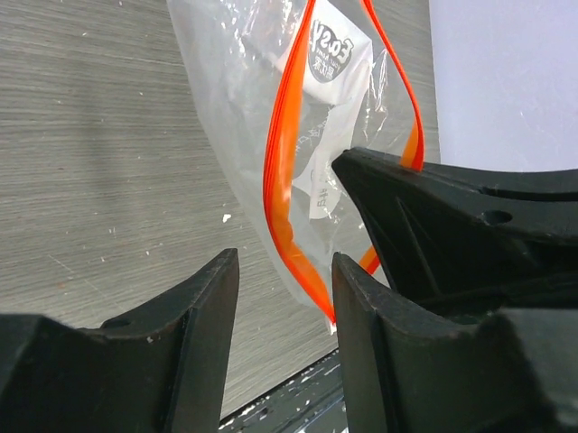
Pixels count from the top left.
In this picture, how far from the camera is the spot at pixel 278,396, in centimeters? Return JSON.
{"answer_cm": 39.0}

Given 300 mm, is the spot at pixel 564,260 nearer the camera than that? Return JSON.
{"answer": true}

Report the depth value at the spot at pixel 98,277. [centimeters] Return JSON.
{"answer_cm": 26.5}

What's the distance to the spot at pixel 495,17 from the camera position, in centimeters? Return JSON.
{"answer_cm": 64.2}

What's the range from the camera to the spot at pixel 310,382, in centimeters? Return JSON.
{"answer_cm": 42.5}

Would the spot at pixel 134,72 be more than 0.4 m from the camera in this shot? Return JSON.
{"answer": false}

